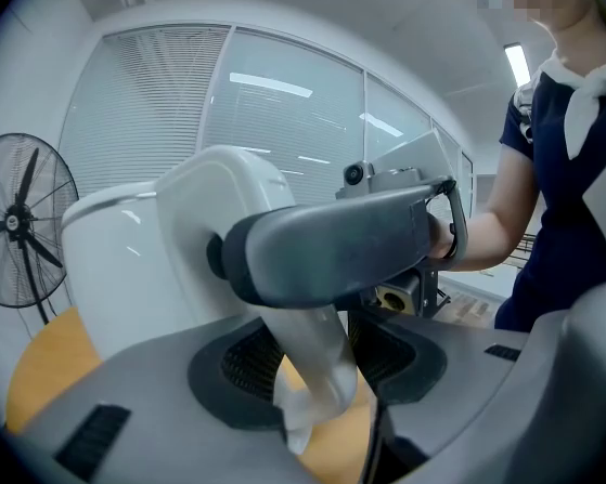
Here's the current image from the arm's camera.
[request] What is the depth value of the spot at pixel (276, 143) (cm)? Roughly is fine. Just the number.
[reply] 85
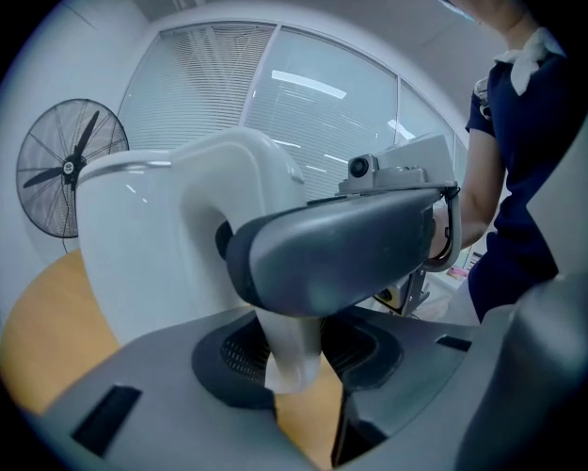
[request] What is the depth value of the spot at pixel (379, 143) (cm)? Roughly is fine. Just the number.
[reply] 84
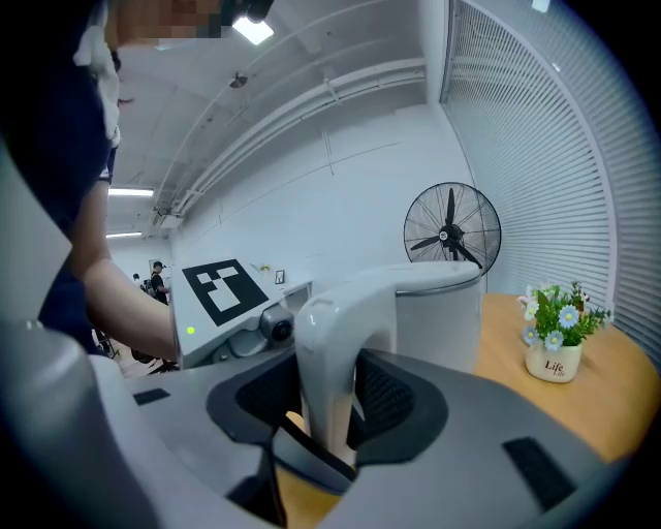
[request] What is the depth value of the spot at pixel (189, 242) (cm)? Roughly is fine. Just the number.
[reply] 307
